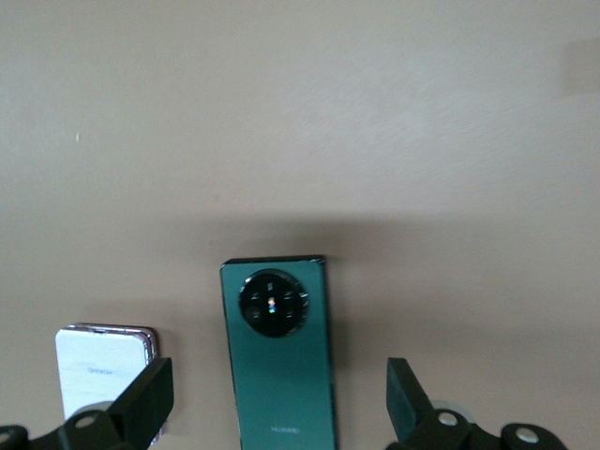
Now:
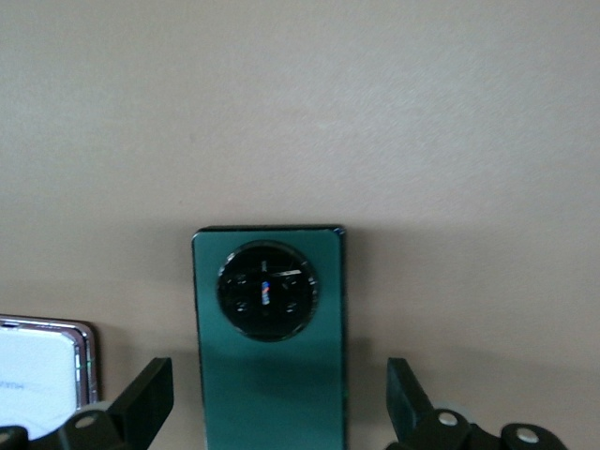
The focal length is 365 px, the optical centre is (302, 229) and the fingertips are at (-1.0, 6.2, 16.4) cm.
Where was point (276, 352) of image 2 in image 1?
[280, 345]
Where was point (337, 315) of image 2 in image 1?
[321, 319]
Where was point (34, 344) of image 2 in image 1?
[117, 344]
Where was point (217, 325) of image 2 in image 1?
[240, 327]
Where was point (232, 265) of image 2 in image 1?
[249, 286]
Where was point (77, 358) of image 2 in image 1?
[146, 352]
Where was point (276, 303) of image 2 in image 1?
[279, 311]
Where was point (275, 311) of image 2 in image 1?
[279, 317]
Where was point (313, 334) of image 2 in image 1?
[306, 333]
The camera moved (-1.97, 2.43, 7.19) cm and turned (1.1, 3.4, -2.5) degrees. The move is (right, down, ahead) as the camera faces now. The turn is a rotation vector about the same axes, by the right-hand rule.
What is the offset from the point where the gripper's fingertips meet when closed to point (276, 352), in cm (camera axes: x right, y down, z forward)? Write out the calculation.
Match in image 1: (280, 345)
Lens distortion: small
Without the rotation = (280, 345) rotated by (-1.1, -3.4, 2.5) degrees = (253, 352)
Parallax in x = 253 - 276 = -23 px
Pixels from centre = 253 - 302 = -49 px
Depth = (focal length * move right - pixels from centre * move ahead) / parallax = (365 * (-1.97) - (-49) * 7.19) / (-23) = (-719.05 - (-352.31)) / (-23) = -366.74 / (-23) = 15.9 cm
Right of the camera = (x - centre x) * depth / focal length = (276 - 302) * 15.9 / 365 = -1.1 cm
Down from the camera = (y - centre y) * depth / focal length = (352 - 229) * 15.9 / 365 = 5.4 cm
Offset = (right, down, depth) - fingertips = (-1.1, 5.4, 15.9) - (-1.0, 6.2, 16.4) = (-0.1, -0.8, -0.5) cm
Between the fingers? yes
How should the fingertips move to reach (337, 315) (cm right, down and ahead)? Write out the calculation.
Match in image 1: (321, 319)
Lens distortion: small
Without the rotation = (321, 319) rotated by (-1.1, -3.4, 2.5) degrees = (295, 327)
Parallax in x = 295 - 337 = -42 px
Pixels from centre = 295 - 302 = -7 px
Depth = (focal length * move right - pixels from centre * move ahead) / parallax = (365 * (-1.97) - (-7) * 7.19) / (-42) = (-719.05 - (-50.33)) / (-42) = -668.72 / (-42) = 15.9 cm
Right of the camera = (x - centre x) * depth / focal length = (337 - 302) * 15.9 / 365 = 1.5 cm
Down from the camera = (y - centre y) * depth / focal length = (315 - 229) * 15.9 / 365 = 3.7 cm
Offset = (right, down, depth) - fingertips = (1.5, 3.7, 15.9) - (-1.0, 6.2, 16.4) = (2.5, -2.5, -0.5) cm
Between the fingers? no
